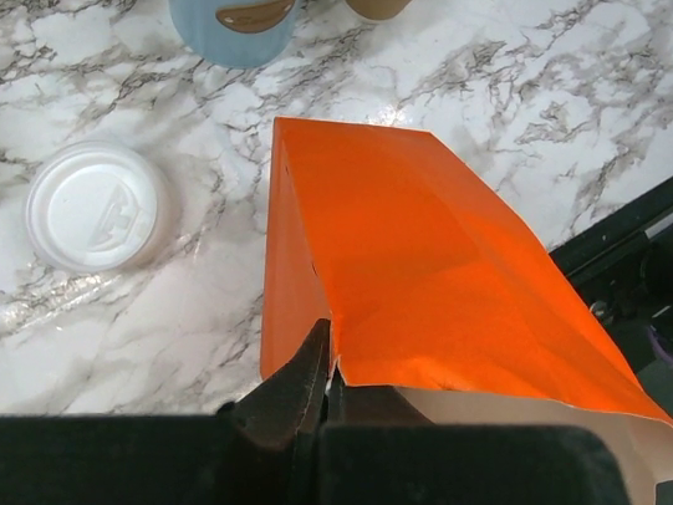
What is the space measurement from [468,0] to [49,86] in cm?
38.5

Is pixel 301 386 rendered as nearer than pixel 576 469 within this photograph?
No

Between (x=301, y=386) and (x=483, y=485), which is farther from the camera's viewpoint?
(x=301, y=386)

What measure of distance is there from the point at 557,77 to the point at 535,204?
136mm

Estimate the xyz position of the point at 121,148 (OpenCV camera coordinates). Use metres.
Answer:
(-0.153, -0.074, 0.356)

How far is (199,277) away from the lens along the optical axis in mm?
416

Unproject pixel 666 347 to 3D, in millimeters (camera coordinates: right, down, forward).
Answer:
(357, 103, 504)

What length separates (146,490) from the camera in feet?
0.102

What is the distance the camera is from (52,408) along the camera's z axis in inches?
15.28

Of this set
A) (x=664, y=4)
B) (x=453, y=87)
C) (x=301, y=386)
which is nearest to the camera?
(x=301, y=386)

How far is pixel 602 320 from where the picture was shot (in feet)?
1.593

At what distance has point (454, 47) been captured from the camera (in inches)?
18.66

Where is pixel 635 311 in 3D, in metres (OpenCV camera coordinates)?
(0.315, 0.062, 0.495)

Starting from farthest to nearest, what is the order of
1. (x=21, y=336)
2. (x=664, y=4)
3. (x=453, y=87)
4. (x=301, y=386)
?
(x=664, y=4), (x=453, y=87), (x=21, y=336), (x=301, y=386)

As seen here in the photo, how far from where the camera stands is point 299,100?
0.440 meters

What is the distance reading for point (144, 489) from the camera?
31 millimetres

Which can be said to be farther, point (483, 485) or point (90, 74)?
point (90, 74)

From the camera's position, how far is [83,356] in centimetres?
39.5

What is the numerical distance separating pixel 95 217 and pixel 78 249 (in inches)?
1.01

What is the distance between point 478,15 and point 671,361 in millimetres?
416

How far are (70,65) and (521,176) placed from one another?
41.4 centimetres

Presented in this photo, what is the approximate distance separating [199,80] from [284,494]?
42.3 cm

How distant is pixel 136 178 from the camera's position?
1.174 feet
